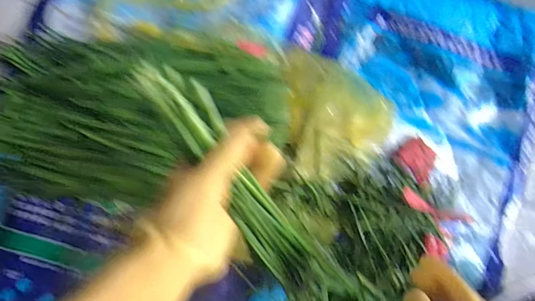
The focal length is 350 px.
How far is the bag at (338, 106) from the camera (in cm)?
55.4
